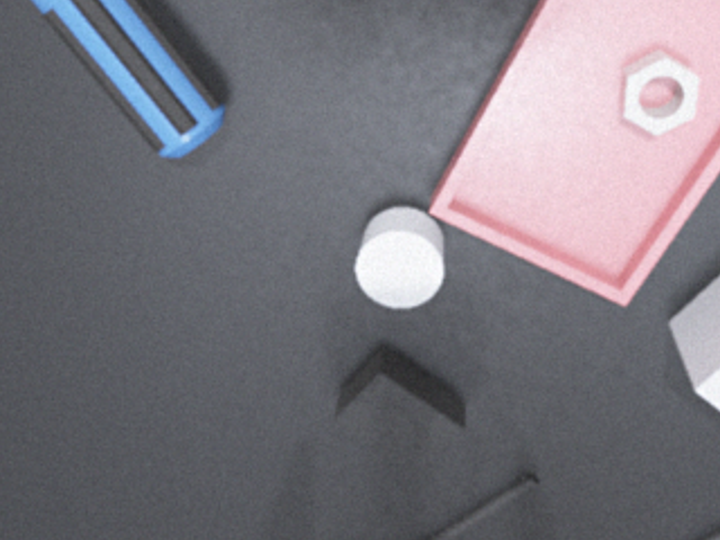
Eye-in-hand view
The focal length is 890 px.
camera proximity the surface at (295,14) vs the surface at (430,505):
The surface at (295,14)
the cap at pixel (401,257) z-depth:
0.269 meters
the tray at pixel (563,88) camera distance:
0.254 meters
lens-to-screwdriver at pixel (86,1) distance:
0.236 meters
